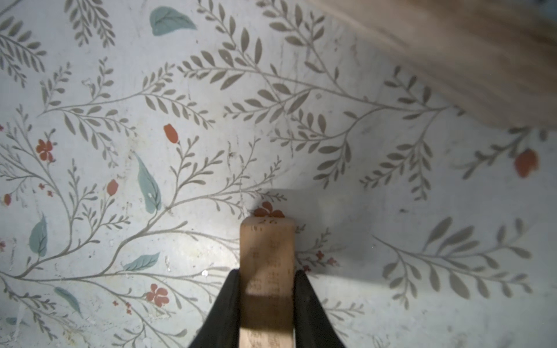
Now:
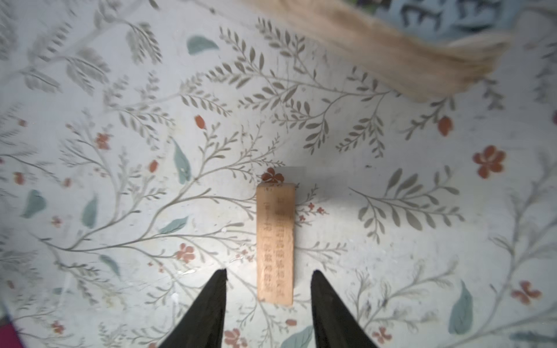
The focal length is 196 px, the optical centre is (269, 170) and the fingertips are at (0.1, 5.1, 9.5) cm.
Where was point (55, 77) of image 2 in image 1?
out of view
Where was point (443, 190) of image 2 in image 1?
[508, 251]
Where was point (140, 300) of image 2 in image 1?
[106, 341]
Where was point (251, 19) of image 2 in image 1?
out of view
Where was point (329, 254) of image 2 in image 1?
[339, 315]
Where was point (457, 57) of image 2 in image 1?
out of view
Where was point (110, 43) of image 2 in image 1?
[43, 14]
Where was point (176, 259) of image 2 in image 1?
[146, 301]
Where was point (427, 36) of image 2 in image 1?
out of view
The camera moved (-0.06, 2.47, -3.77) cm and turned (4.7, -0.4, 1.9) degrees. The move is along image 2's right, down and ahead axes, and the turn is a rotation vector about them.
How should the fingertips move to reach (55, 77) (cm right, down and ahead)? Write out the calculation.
In image 1: out of view, so can't triangulate
Estimated depth: about 15.6 cm
Right of the camera: about -17.2 cm
Down from the camera: about -7.0 cm
From the fingertips = (right, down, depth) - fingertips = (-17.2, -7.0, 15.6) - (0.1, 5.1, 9.5) = (-17.3, -12.1, 6.1) cm
Would closing now pinch that exact spot? no
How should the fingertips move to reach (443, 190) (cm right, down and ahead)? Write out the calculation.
In image 1: (508, 251)
Lens distortion: small
With the camera's turn undone = (508, 251) rotated by (-4.7, 0.4, -1.9) degrees = (523, 263)
Parallax in x = 523 - 443 = 80 px
Pixels from centre = 523 - 269 = 254 px
Depth = (focal length * move right - pixels from centre * move ahead) / parallax = (196 * (-0.06) - 254 * (-3.77)) / 80 = (-11.76 - (-957.58)) / 80 = 945.82 / 80 = 11.8 cm
Right of the camera: about 10.6 cm
Down from the camera: about 1.1 cm
From the fingertips = (right, down, depth) - fingertips = (10.6, 1.1, 11.8) - (0.1, 5.1, 9.5) = (10.5, -4.0, 2.3) cm
Would closing now pinch that exact spot? no
